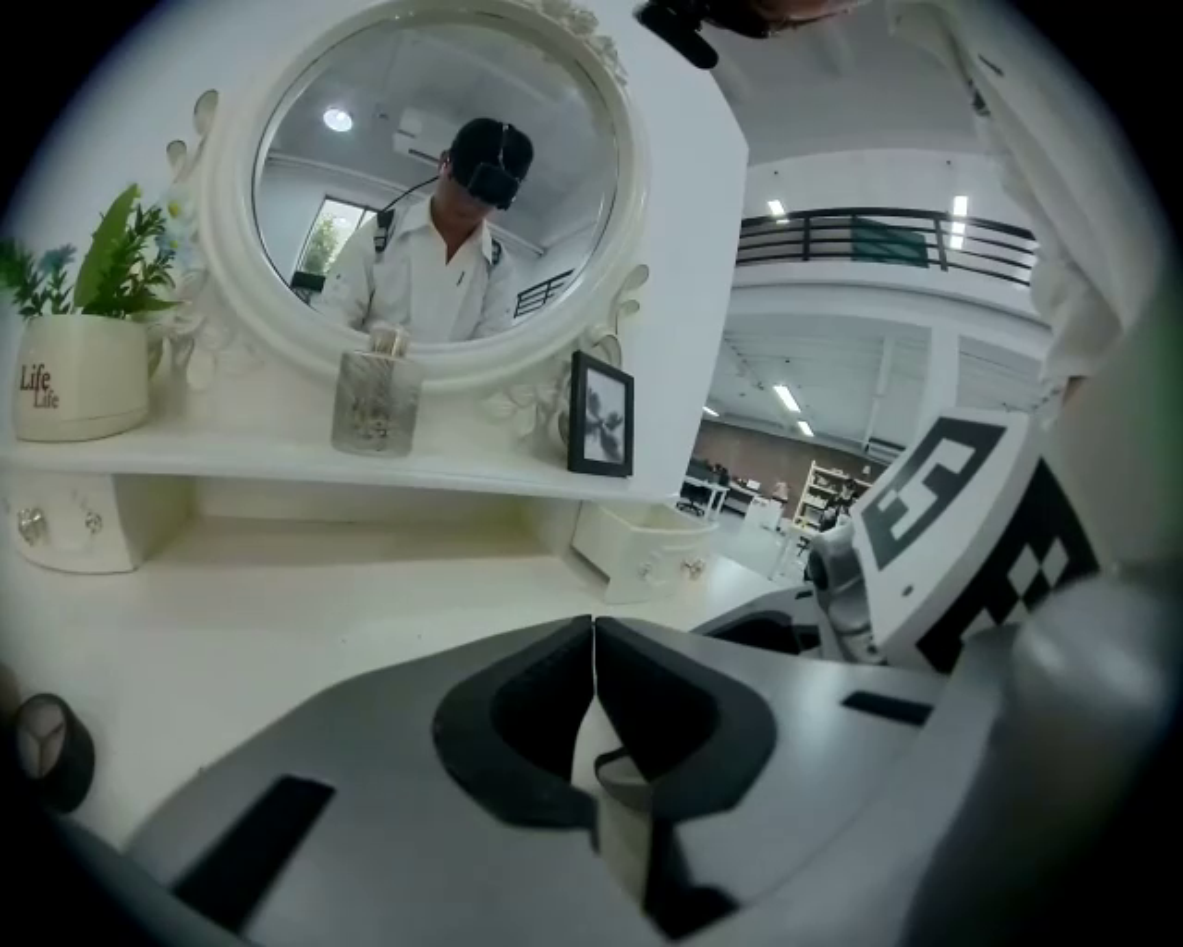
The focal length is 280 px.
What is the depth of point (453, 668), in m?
0.063
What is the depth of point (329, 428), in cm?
16.4
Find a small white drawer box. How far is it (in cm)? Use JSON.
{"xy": [647, 550], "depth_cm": 24.1}
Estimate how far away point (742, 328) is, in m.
2.636
